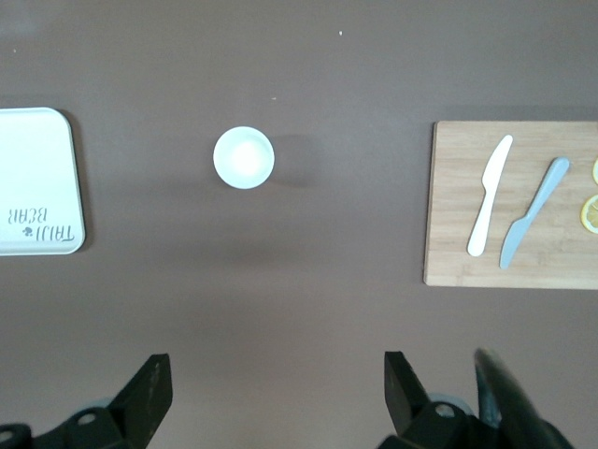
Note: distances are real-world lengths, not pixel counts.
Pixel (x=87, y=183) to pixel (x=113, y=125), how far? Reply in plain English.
0.099 m or so.
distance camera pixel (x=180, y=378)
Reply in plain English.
0.599 m from the camera.
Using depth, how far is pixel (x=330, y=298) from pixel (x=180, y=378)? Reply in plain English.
0.285 m or so.
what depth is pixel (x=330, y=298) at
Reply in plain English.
Depth: 0.563 m.
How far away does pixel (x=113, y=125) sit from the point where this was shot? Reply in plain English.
Around 0.533 m.
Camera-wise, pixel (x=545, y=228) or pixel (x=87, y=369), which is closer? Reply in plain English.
I'd say pixel (x=545, y=228).
